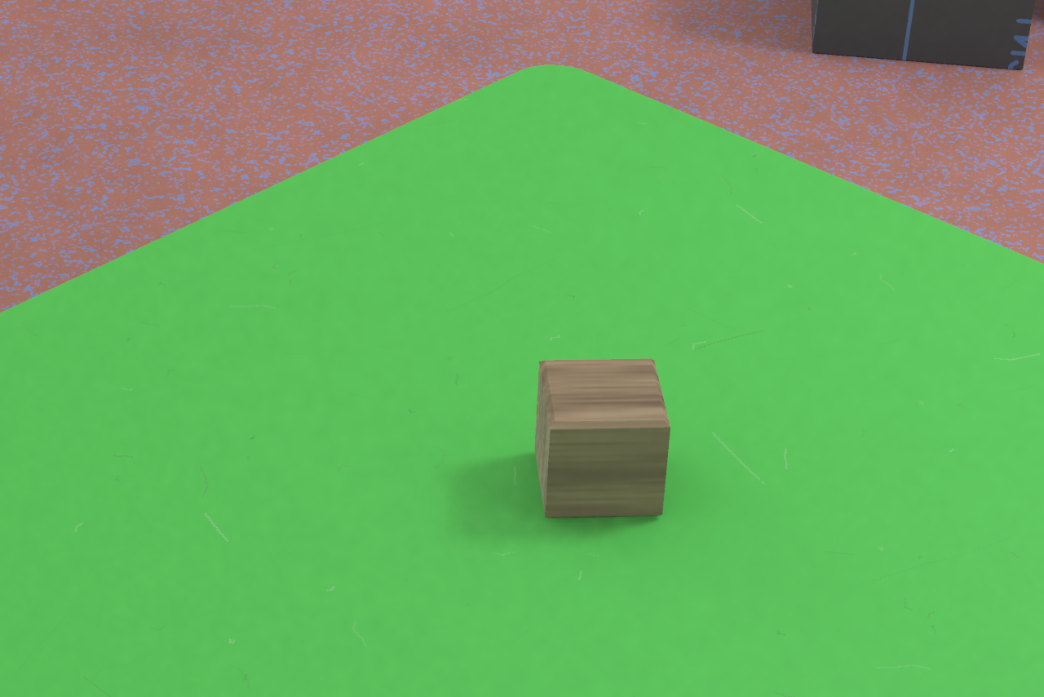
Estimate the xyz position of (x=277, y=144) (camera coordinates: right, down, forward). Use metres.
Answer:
(-0.086, -0.072, 0.774)

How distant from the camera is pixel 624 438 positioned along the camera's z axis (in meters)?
0.585

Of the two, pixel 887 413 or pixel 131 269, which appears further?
pixel 131 269

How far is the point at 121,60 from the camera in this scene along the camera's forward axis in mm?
824

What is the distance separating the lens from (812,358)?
0.671 meters

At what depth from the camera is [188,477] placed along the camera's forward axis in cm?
60.8

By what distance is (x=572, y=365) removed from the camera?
60.4cm

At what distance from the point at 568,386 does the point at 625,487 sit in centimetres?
3.1

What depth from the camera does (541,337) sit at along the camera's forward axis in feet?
2.214

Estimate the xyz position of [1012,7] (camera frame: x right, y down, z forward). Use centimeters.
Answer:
(18.6, -12.9, 83.3)

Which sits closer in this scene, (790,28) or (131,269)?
(131,269)

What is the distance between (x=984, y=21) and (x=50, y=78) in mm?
352

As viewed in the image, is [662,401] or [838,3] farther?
[838,3]

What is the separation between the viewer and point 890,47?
848 mm

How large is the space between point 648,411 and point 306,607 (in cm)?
10.5

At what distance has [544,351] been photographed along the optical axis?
2.193 ft

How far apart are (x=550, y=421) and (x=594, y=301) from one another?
0.116 meters

